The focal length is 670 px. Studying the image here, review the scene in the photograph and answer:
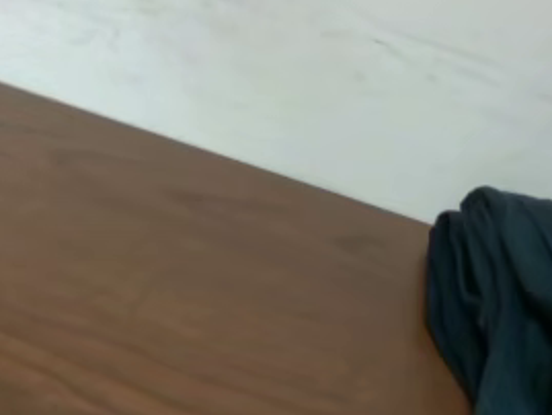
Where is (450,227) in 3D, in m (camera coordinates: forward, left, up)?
(0.521, -0.139, -0.016)

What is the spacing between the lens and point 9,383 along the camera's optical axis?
32.3 centimetres

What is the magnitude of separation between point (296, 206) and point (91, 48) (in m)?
0.23

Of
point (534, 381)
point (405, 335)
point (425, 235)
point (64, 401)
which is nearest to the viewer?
point (64, 401)

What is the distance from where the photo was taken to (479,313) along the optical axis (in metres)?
0.41

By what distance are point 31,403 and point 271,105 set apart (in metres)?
0.36

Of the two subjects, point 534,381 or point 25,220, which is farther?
point 25,220

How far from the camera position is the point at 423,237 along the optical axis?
59.4 centimetres

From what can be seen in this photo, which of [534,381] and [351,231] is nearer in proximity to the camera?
[534,381]

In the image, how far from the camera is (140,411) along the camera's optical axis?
32.8 centimetres

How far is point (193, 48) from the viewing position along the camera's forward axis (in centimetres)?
60.0

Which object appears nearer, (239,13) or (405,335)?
(405,335)

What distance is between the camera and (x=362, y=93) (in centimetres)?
58.5

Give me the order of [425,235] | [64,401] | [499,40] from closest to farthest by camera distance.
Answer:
1. [64,401]
2. [499,40]
3. [425,235]

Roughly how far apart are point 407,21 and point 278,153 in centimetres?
16.2

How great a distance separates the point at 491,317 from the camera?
0.40 m

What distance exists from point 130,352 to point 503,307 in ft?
0.73

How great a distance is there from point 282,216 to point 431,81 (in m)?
0.17

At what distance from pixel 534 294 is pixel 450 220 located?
14.2cm

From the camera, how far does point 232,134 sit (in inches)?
24.55

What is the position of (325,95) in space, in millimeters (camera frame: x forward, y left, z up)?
(593, -44, 97)

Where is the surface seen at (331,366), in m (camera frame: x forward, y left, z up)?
(0.399, -0.034, -0.097)

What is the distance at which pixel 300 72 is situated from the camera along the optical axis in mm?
589
